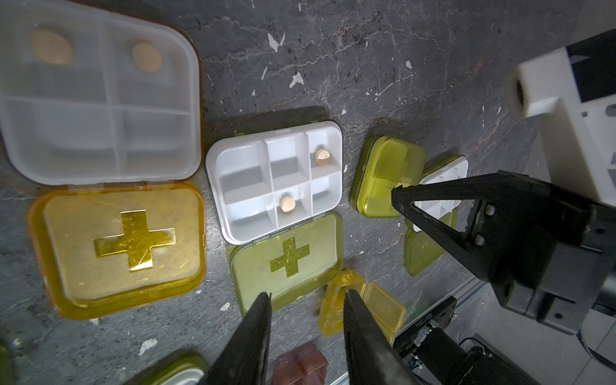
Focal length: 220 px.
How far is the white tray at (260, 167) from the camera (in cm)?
14.9
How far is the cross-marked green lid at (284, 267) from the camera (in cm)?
19.3
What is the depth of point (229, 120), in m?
0.129
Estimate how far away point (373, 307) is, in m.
0.215
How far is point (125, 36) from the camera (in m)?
0.091
